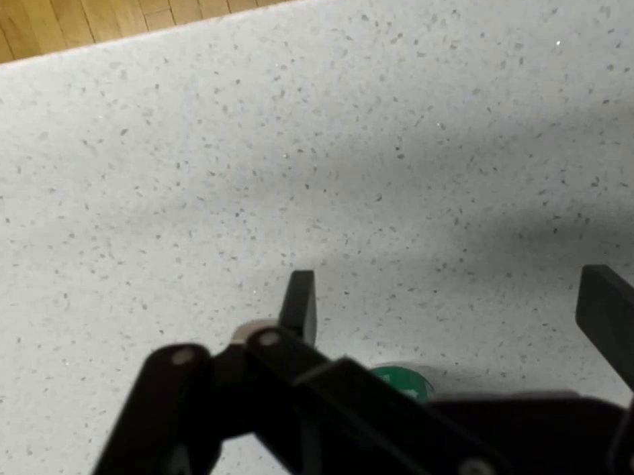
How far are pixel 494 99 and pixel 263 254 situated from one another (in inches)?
5.44

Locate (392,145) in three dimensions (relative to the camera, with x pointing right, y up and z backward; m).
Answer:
(0.037, 0.045, -0.236)

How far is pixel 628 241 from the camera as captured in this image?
24.5 centimetres

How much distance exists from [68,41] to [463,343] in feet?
3.524

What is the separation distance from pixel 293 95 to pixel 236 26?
39 mm

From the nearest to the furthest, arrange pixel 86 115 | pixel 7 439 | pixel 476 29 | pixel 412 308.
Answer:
pixel 476 29 < pixel 86 115 < pixel 412 308 < pixel 7 439

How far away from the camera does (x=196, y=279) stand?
0.264 m

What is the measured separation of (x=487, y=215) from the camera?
24.5 centimetres

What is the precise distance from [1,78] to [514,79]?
0.238m

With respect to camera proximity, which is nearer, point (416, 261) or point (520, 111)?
point (520, 111)

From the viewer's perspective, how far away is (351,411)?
0.083 meters

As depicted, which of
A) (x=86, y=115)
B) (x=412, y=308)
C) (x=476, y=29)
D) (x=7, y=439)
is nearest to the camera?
(x=476, y=29)

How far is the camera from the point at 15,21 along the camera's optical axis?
3.397 feet

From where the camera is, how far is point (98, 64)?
23.2 cm

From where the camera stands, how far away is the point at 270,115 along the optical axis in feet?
0.771

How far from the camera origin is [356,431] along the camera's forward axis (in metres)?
0.082

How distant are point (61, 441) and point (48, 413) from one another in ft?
0.065

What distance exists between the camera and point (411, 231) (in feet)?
0.820

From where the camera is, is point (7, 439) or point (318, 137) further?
point (7, 439)

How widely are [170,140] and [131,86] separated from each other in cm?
2.9

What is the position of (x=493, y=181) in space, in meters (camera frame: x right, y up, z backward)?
(0.088, 0.028, -0.239)

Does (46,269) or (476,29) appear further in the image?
(46,269)

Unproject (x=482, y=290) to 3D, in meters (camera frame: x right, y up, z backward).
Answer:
(0.089, -0.029, -0.258)
